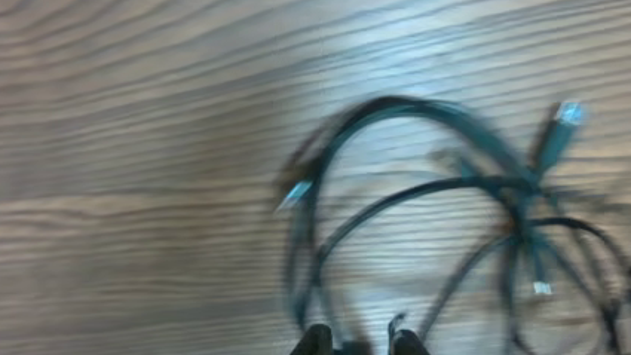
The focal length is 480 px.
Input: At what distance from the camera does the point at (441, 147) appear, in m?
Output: Somewhere near 0.276 metres.
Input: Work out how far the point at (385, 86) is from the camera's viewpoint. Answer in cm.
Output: About 27.1 centimetres.
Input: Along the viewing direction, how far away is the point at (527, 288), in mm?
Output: That's 287 millimetres.
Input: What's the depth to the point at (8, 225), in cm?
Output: That's 28.1 centimetres.
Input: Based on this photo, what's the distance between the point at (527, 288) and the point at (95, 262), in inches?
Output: Around 10.0 inches.
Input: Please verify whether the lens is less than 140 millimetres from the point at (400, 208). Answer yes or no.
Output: no
